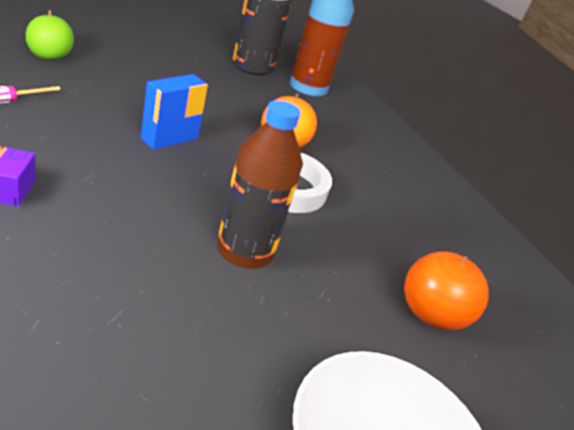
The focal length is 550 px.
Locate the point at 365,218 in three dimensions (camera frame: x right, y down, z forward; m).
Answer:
(0.095, 0.003, 0.695)

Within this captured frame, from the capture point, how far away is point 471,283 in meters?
0.537

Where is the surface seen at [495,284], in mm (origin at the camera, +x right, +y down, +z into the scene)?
(233, 78, 656)

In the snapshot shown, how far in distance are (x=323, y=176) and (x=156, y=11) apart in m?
0.606

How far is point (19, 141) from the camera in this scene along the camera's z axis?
638 mm

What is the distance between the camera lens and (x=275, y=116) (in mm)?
484

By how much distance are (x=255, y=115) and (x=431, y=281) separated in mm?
407

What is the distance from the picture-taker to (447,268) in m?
0.541

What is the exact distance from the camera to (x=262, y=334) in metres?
0.509

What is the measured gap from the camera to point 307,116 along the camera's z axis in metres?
0.738

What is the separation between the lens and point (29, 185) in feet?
1.872

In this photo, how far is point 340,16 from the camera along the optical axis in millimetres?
860

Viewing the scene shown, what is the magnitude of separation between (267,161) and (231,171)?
0.211m

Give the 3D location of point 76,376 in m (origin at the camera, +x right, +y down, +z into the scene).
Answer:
(-0.165, 0.127, 0.425)

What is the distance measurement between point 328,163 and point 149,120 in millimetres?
253

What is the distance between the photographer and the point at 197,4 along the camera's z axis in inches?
46.01
